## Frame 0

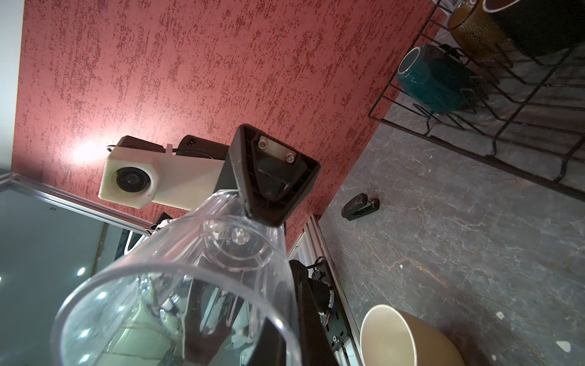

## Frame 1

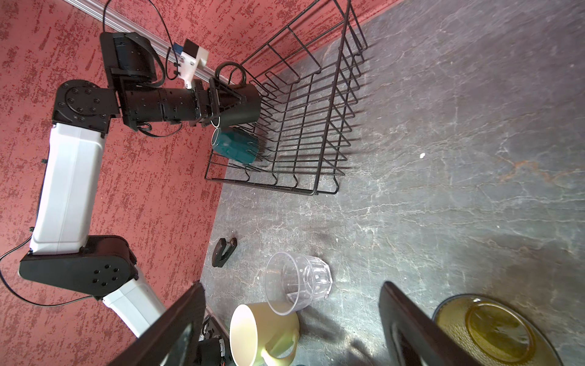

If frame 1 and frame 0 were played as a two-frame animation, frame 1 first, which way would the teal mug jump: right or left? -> Right.
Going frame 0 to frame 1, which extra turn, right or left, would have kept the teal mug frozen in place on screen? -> Left.
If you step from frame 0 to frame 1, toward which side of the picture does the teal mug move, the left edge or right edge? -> Left edge.
